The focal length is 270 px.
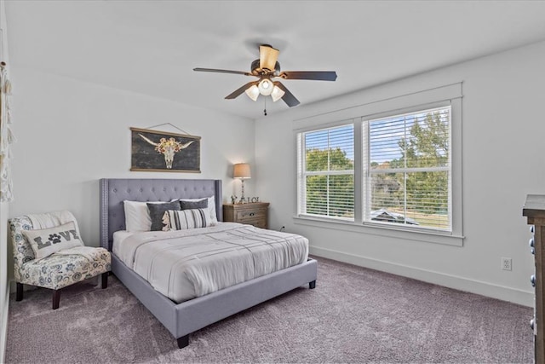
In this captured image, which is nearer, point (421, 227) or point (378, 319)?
point (378, 319)

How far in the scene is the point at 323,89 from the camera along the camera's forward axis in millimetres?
3873

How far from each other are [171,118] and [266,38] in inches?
96.1

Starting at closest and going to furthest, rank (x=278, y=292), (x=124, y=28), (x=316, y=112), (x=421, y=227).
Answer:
(x=124, y=28) < (x=278, y=292) < (x=421, y=227) < (x=316, y=112)

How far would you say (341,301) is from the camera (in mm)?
2801

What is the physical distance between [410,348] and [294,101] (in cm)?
247

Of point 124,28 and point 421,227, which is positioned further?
point 421,227

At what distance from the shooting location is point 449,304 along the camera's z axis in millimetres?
2693

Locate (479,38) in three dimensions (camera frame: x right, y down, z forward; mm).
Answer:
(1911, -1324, 2529)

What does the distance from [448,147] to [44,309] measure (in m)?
4.55

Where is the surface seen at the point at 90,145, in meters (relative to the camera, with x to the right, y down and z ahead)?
(-2.38, -0.48, 3.58)

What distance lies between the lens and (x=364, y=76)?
11.1 ft

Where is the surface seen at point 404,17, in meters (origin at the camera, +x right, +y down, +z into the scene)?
(1.06, -1.32, 2.20)

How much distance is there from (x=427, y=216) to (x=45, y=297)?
4.36 metres

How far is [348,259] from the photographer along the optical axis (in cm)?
405

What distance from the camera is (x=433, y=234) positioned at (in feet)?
10.7

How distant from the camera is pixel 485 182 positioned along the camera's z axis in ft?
9.47

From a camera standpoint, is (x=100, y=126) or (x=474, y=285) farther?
(x=100, y=126)

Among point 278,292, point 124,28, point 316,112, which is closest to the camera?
point 124,28

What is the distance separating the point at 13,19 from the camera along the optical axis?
219 cm

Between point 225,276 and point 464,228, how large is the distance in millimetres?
2644

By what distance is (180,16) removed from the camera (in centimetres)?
218

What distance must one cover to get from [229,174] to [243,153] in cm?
52
